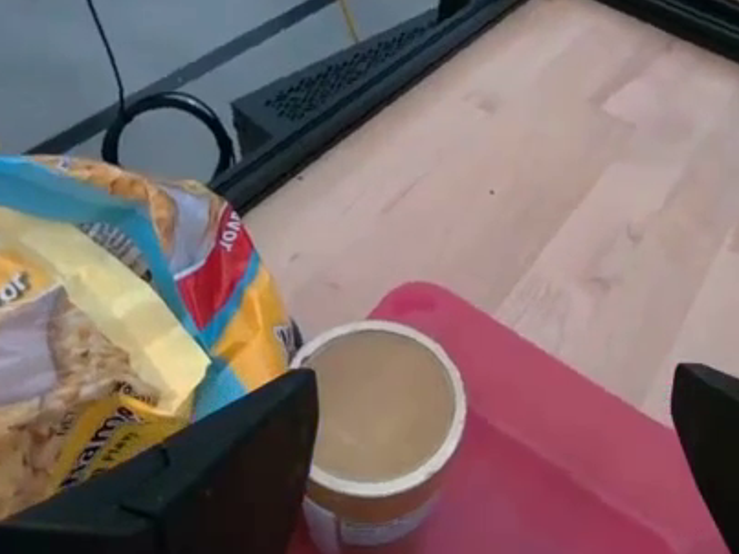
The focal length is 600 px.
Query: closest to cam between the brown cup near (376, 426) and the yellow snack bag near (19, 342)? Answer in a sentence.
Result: Comparing the brown cup near (376, 426) and the yellow snack bag near (19, 342), the smaller distance from the camera belongs to the yellow snack bag.
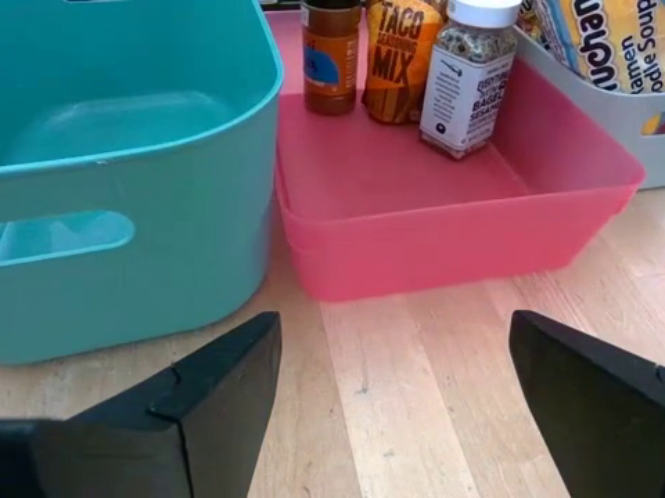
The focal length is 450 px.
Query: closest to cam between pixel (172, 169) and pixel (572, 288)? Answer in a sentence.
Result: Comparing pixel (172, 169) and pixel (572, 288), the smaller distance from the camera belongs to pixel (172, 169).
